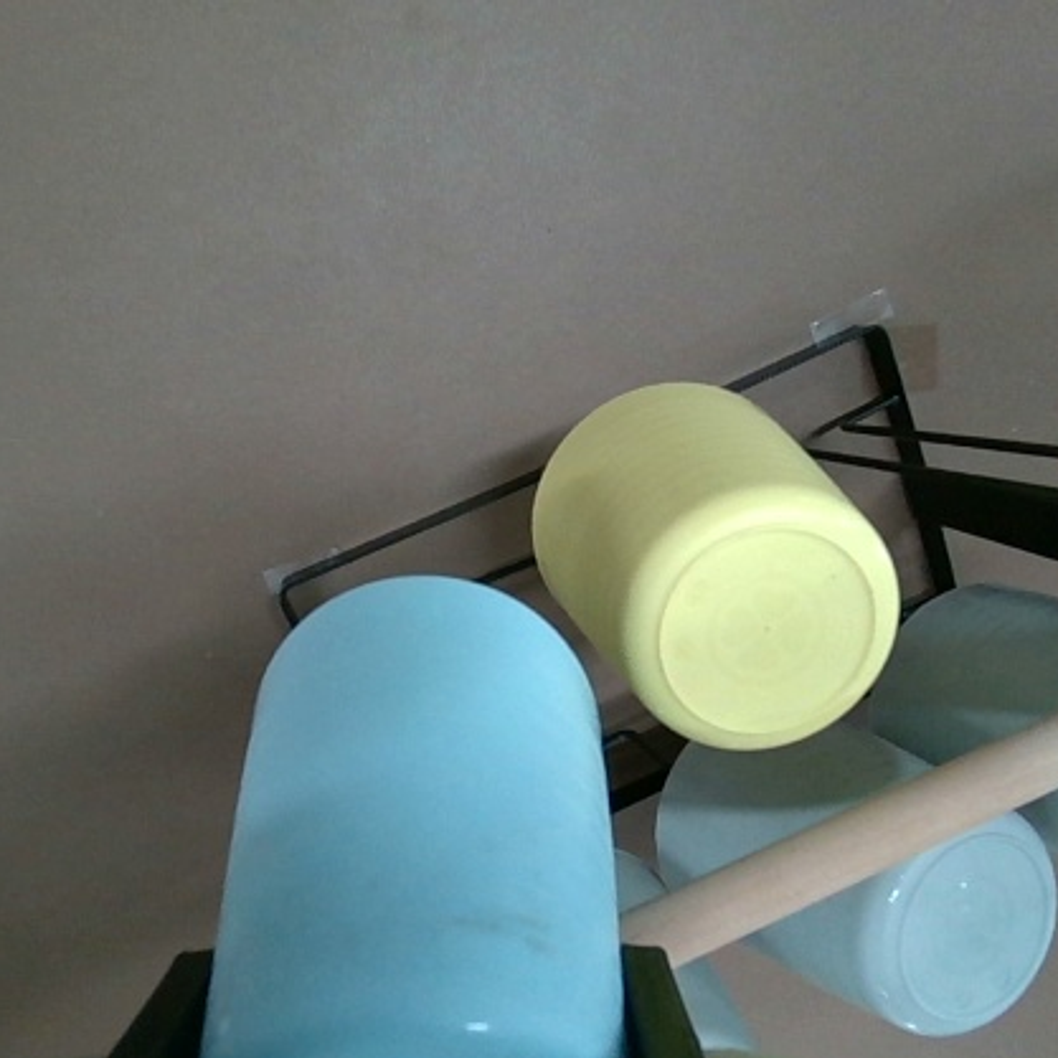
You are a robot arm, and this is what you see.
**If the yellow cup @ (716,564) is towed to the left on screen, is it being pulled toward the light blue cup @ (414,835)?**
Yes

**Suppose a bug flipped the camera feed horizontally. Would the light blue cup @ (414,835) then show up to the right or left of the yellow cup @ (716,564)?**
Right

